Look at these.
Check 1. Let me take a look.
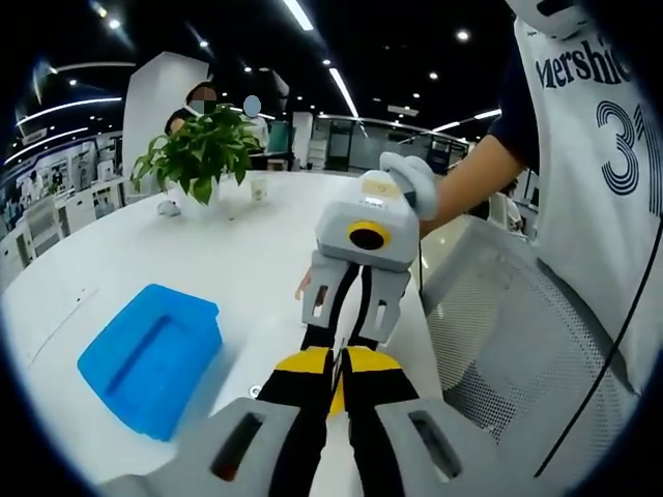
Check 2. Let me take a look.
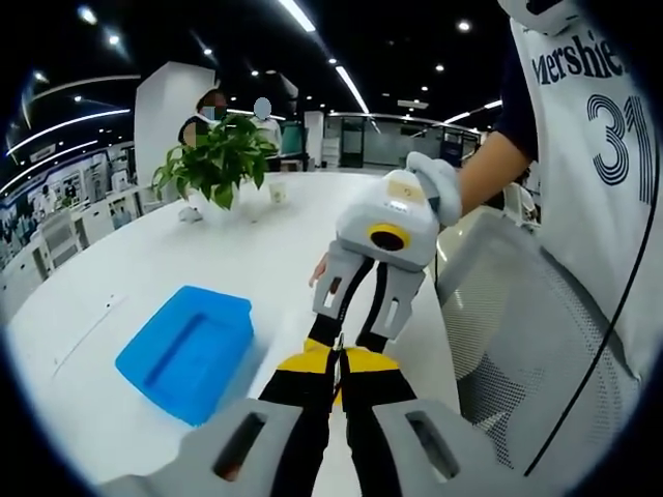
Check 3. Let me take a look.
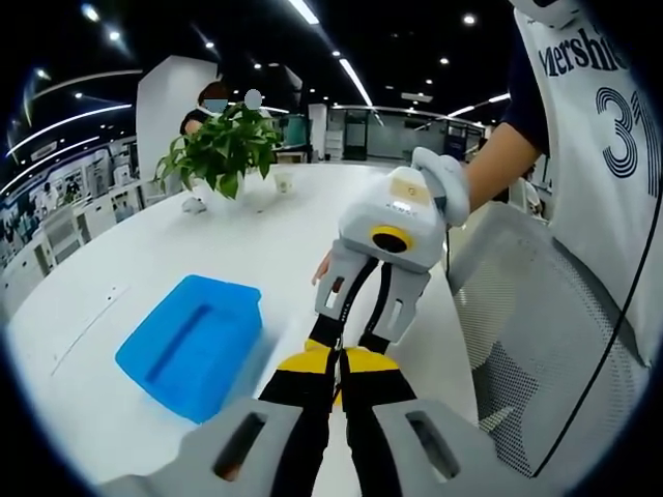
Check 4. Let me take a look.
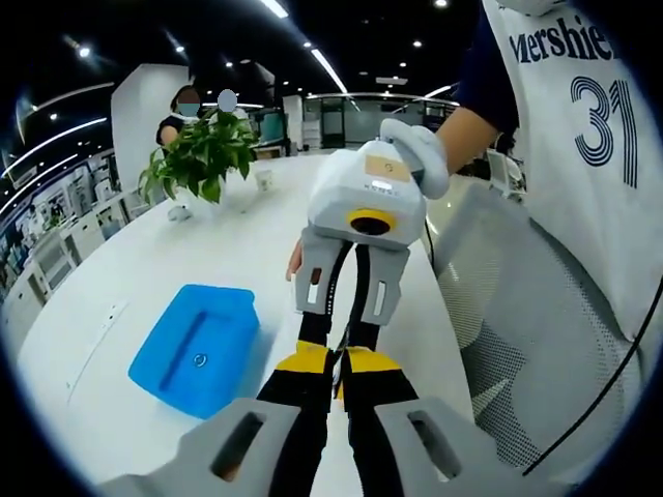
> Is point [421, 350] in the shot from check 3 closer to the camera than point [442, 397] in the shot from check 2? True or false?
false
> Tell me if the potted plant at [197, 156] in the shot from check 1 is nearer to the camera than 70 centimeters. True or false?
true
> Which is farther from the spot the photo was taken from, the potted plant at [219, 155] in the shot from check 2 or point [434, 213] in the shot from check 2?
potted plant at [219, 155] in the shot from check 2
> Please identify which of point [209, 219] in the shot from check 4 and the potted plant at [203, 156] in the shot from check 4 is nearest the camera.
potted plant at [203, 156] in the shot from check 4
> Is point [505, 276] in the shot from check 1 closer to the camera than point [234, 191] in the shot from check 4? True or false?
true
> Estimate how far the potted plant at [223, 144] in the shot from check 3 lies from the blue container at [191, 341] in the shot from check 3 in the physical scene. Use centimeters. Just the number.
45.7
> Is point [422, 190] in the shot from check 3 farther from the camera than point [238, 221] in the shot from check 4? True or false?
false
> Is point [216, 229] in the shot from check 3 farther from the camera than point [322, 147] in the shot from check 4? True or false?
false
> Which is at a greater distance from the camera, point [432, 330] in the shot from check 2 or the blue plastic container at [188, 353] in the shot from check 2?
point [432, 330] in the shot from check 2
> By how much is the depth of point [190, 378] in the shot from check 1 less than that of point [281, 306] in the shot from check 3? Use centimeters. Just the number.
14.1
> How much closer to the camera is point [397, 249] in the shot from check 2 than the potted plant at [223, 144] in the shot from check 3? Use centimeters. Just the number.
30.7
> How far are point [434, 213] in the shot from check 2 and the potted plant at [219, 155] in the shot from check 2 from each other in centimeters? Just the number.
52.7
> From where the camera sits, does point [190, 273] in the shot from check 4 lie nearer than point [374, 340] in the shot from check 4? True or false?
false
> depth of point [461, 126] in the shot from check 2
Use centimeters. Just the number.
478.8
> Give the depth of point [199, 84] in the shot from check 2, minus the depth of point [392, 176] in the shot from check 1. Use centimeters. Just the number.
189.3
